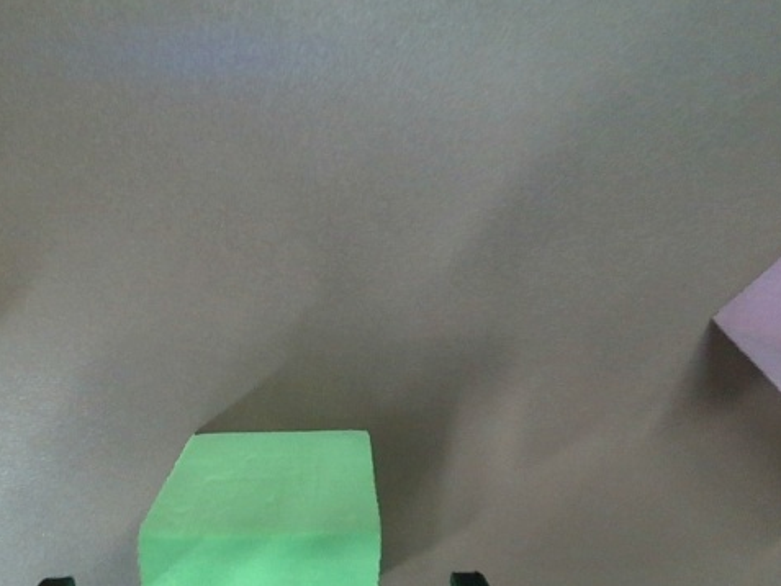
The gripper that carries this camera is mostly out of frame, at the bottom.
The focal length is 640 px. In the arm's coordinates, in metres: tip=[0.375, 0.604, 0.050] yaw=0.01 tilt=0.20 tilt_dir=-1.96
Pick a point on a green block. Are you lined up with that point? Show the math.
Green block: pixel (259, 570)
Spot straight below the gripper: (266, 583)
Gap right in the image ≈ 0.001 m
Gap up in the image ≈ 0.014 m
Image right, in the arm's axes = (cos(yaw), sin(yaw)) = (cos(0.01), sin(0.01)) = (1.000, 0.010)
Image up, in the arm's axes = (-sin(yaw), cos(yaw)) = (-0.010, 1.000)
Move = gap right × image right + gap up × image up = 0.001 × (1.000, 0.010) + 0.014 × (-0.010, 1.000) = (0.001, 0.014) m
Target = tip + move = (0.375, 0.604) + (0.001, 0.014) = (0.376, 0.618) m
Length of the move = √(0.001² + 0.014²) = 0.014 m
Lined up (within 0.02 m)? 0.014 < 0.02, so yes
